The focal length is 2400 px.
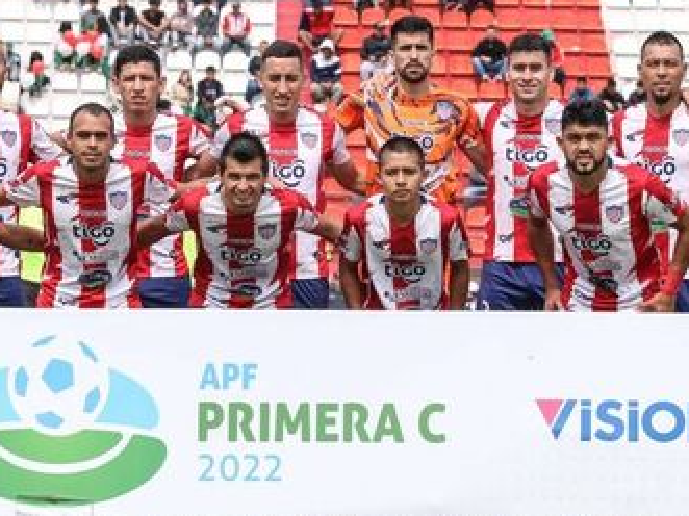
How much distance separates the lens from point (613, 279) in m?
12.3

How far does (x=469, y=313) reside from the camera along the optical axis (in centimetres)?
1087

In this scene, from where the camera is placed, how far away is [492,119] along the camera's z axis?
13244 mm

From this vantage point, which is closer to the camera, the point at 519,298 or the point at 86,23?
the point at 519,298

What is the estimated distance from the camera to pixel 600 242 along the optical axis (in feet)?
39.7

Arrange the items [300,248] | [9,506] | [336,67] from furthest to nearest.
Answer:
[336,67] → [300,248] → [9,506]

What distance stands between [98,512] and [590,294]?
3.07 metres

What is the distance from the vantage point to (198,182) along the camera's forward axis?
12203 mm

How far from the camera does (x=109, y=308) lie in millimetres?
11344

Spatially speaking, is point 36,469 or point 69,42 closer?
point 36,469

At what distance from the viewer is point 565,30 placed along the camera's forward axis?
35930 millimetres

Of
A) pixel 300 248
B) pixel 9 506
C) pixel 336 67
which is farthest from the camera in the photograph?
pixel 336 67

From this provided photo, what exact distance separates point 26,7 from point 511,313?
82.1 ft

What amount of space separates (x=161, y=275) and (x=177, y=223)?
3.72 ft

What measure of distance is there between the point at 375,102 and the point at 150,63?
4.36 ft

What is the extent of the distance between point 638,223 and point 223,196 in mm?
2078

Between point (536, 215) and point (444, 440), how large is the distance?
1880mm

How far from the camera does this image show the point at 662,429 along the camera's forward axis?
10.9m

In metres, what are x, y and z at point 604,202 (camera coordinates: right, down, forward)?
(1.29, -0.27, 11.99)

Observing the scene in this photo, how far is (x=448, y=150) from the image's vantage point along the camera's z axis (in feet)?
43.2

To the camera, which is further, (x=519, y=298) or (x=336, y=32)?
(x=336, y=32)

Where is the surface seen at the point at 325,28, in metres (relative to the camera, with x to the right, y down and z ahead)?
(-0.27, -3.30, 34.45)

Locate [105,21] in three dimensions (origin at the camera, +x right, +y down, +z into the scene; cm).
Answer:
(-338, -334, 3380)
